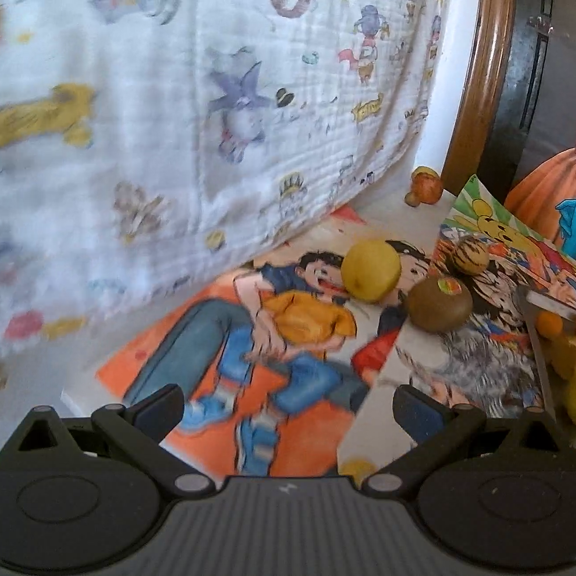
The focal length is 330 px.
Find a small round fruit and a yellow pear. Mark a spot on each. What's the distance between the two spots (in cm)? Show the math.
Small round fruit: pixel (550, 324), depth ≈ 29.0 cm
Yellow pear: pixel (370, 265), depth ≈ 27.1 cm
Gap in the image plane ≈ 24.0 cm
Depth gap = 29.0 − 27.1 = 1.9 cm
Total distance = √(gap in the image plane² + depth gap²) = √(24.0² + 1.9²) = 24.1 cm
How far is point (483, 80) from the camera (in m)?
0.468
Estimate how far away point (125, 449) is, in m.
0.067
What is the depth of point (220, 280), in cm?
27.4
